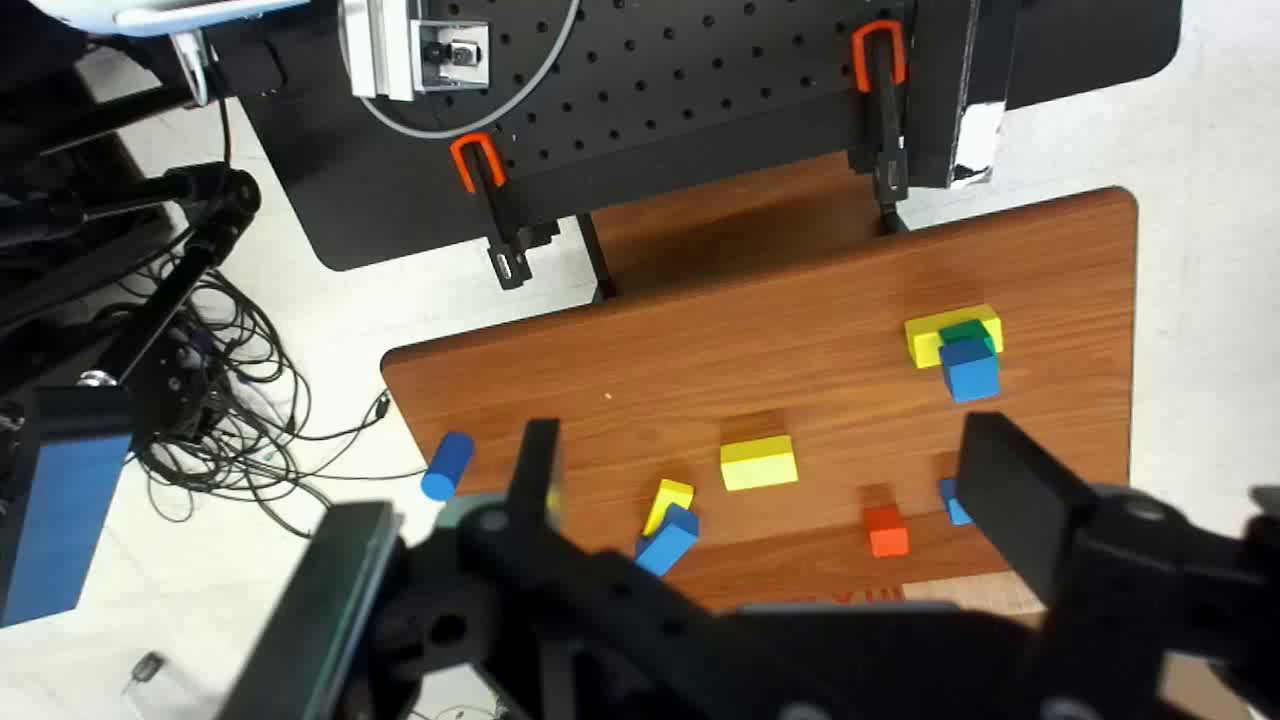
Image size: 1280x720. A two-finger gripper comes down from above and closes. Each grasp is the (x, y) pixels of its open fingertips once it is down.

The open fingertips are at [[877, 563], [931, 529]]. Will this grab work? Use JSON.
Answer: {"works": false, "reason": "slips"}

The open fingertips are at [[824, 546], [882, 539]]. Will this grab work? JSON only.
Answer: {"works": false, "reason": "finger_hits_object"}

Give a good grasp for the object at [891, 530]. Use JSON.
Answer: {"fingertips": [[855, 533], [915, 525]]}

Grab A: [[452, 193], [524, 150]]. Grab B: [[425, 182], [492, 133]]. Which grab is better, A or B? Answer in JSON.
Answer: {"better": "A", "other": "off_balance"}

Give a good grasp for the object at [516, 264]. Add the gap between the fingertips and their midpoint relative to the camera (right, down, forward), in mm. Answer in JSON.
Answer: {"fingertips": [[466, 196], [518, 156]], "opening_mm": 51, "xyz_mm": [-106, -134, 529]}

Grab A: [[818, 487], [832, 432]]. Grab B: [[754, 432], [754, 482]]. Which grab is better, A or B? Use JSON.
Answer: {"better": "B", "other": "misses"}

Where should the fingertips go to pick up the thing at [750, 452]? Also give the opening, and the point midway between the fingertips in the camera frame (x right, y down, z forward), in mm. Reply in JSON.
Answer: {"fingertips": [[707, 457], [808, 459]], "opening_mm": 85, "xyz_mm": [101, 82, 629]}

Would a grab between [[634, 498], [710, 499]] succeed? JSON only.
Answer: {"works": false, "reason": "slips"}

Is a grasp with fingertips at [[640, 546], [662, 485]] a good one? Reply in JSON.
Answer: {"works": false, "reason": "slips"}

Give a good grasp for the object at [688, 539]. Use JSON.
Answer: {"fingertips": [[635, 544], [703, 503]]}

